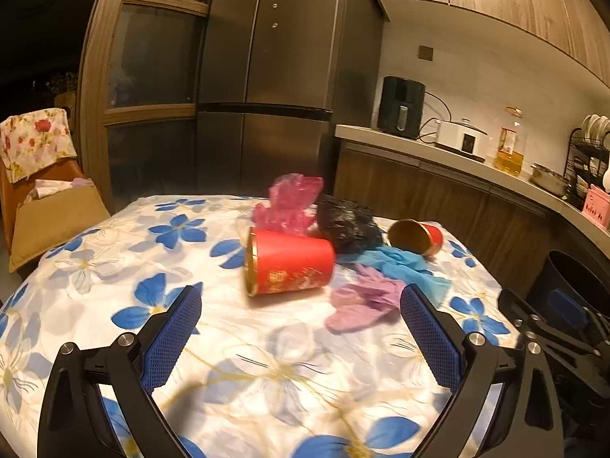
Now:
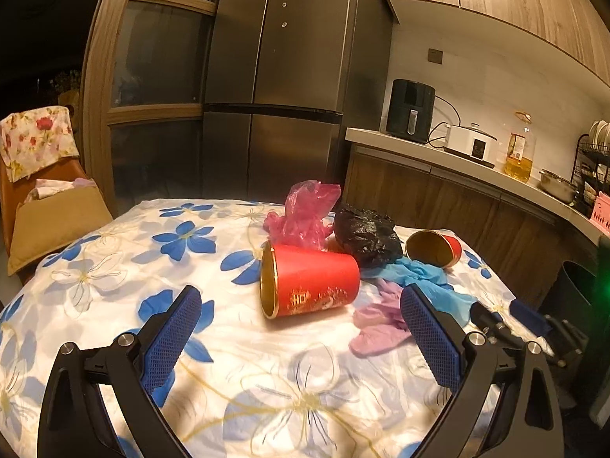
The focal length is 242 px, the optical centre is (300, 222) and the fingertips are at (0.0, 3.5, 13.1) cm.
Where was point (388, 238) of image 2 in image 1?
[366, 225]
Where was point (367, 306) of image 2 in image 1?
[342, 286]
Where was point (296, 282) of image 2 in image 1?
[274, 263]
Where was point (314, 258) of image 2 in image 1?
[292, 241]
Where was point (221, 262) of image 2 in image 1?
[211, 250]
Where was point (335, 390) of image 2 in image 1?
[309, 362]
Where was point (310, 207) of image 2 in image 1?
[293, 198]
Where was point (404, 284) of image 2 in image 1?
[382, 269]
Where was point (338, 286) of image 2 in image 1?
[313, 266]
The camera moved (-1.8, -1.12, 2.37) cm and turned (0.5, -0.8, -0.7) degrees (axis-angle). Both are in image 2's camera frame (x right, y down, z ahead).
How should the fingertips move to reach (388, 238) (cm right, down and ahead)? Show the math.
Same point in image 1: (366, 225)
Lens distortion: too large to triangulate
Depth ≈ 29.2 cm
Right of the camera ≈ 11.2 cm
Down from the camera ≈ 2.0 cm
Offset = (right, down, depth) - fingertips = (11.2, 2.0, 29.2) - (0.0, 3.5, 13.1) = (11.2, -1.5, 16.1) cm
Is that point where the fingertips would close? no
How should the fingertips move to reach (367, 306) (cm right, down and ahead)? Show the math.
Same point in image 1: (342, 286)
Lens distortion: too large to triangulate
Depth ≈ 21.6 cm
Right of the camera ≈ 6.4 cm
Down from the camera ≈ 8.0 cm
Offset = (right, down, depth) - fingertips = (6.4, 8.0, 21.6) - (0.0, 3.5, 13.1) = (6.4, 4.5, 8.5) cm
Is that point where the fingertips would close? no
